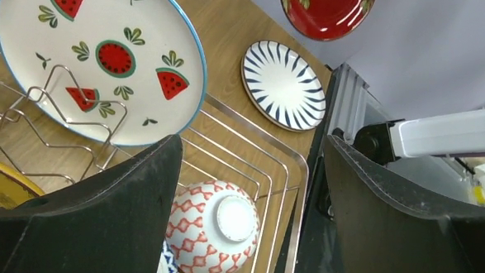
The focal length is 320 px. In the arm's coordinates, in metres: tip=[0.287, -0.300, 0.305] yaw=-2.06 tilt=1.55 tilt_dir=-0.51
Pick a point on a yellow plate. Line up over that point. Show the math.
Yellow plate: pixel (16, 189)
Going straight down, the gripper lands at: (107, 259)
Offset right in the image ≈ -0.092 m
Offset up in the image ≈ 0.013 m
Image right, in the arm's axes = (cos(yaw), sin(yaw)) = (cos(-2.06), sin(-2.06)) = (-0.470, -0.883)
Image up, in the arm's axes = (-sin(yaw), cos(yaw)) = (0.883, -0.470)
Move = offset right * image right + offset up * image up = -0.092 * (-0.470, -0.883) + 0.013 * (0.883, -0.470) = (0.055, 0.075) m
Goal = tip + move = (0.287, -0.300) + (0.055, 0.075) = (0.342, -0.225) m
Length of the move = sqrt(0.055^2 + 0.075^2) = 0.093 m
Lined up before the move (within 0.02 m)? 0.093 >= 0.02, so no
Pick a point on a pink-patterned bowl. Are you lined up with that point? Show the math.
Pink-patterned bowl: pixel (212, 230)
Going straight down, the gripper lands at: (107, 259)
Offset right in the image ≈ 0.082 m
Offset up in the image ≈ 0.025 m
Image right, in the arm's axes = (cos(yaw), sin(yaw)) = (cos(-2.06), sin(-2.06)) = (-0.470, -0.883)
Image up, in the arm's axes = (-sin(yaw), cos(yaw)) = (0.883, -0.470)
Move = offset right * image right + offset up * image up = 0.082 * (-0.470, -0.883) + 0.025 * (0.883, -0.470) = (-0.016, -0.084) m
Goal = tip + move = (0.287, -0.300) + (-0.016, -0.084) = (0.271, -0.384) m
Length of the move = sqrt((-0.016)^2 + (-0.084)^2) = 0.086 m
Lined up (within 0.02 m)? 0.086 >= 0.02, so no
